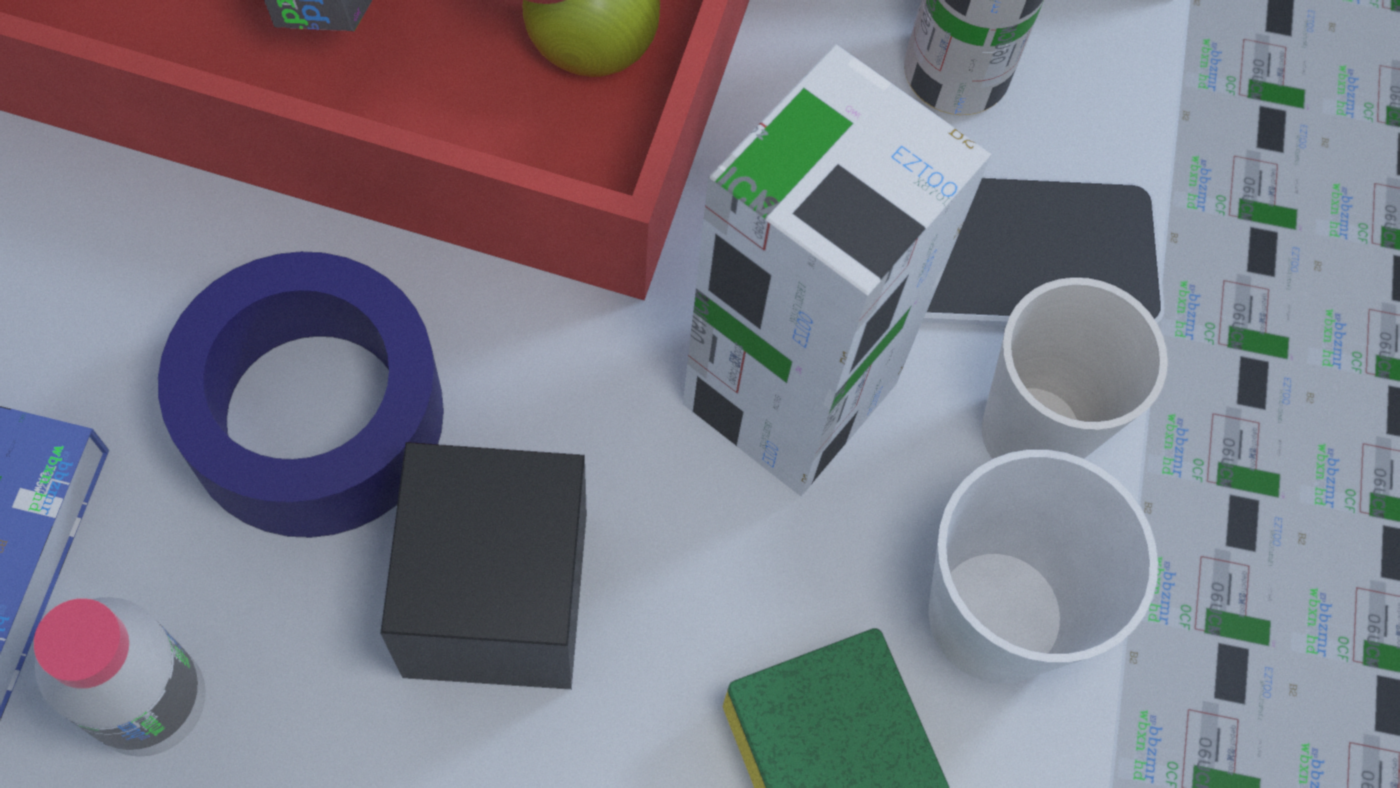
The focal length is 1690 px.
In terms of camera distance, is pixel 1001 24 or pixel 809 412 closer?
pixel 809 412

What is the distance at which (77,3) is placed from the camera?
0.815 m

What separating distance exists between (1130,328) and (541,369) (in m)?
0.257

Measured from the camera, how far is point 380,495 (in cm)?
70.8

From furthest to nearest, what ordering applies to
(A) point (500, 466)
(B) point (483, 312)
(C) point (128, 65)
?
(B) point (483, 312) → (C) point (128, 65) → (A) point (500, 466)

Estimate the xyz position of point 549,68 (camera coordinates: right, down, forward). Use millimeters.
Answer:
(-73, -157, 815)

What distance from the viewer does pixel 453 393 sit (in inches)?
29.58

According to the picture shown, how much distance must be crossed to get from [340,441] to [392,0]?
0.753ft

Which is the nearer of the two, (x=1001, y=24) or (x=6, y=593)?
(x=6, y=593)

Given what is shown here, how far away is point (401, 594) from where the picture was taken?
637 millimetres

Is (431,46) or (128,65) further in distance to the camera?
(431,46)

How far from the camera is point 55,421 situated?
708 millimetres

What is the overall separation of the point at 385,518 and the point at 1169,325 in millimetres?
1262

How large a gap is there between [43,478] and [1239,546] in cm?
131.3

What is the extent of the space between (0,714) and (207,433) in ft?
0.465

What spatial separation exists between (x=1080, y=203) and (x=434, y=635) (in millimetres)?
370

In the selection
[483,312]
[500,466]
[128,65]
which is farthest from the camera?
[483,312]

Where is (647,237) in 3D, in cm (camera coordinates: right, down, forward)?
(-2.2, -6.6, 71.6)

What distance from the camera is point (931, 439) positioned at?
755 mm

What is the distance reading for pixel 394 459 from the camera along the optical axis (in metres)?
0.689

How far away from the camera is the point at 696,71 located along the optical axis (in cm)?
73.4

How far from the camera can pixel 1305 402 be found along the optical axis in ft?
5.846

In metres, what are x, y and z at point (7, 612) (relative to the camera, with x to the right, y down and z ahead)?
(-0.278, 0.088, 0.677)
